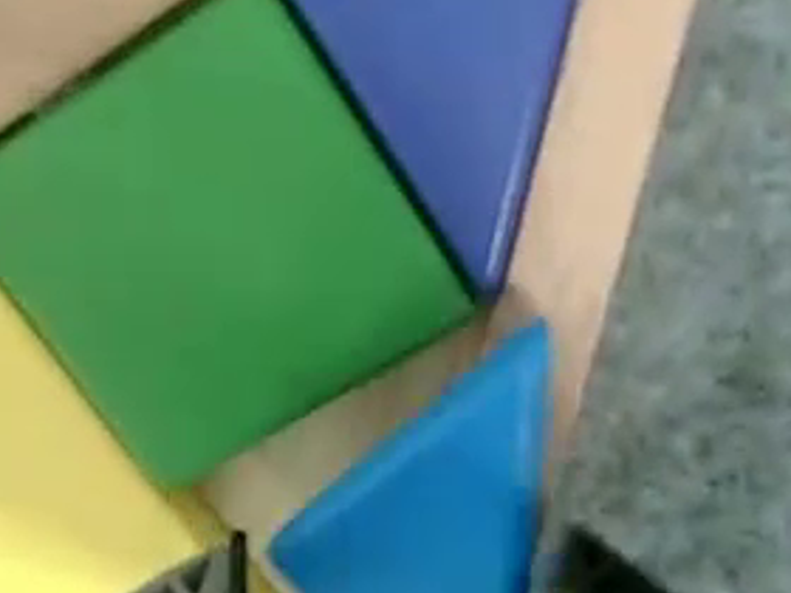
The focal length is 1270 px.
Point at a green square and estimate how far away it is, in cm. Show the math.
Pixel: (199, 218)
Endpoints: (94, 77), (312, 404)
Span in pixels = sqrt((312 - 94)^2 + (404 - 77)^2) = 393 px
Real span: about 3.5 cm
Depth = focal length * real span / span in pixels = 1270 * 3.5 / 393 = 11.3 cm
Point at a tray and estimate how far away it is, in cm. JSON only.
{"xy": [665, 63], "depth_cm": 10.9}
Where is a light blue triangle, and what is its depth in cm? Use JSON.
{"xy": [430, 543], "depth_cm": 11.7}
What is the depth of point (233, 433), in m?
0.121
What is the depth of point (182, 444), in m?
0.122
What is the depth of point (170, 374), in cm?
11.9
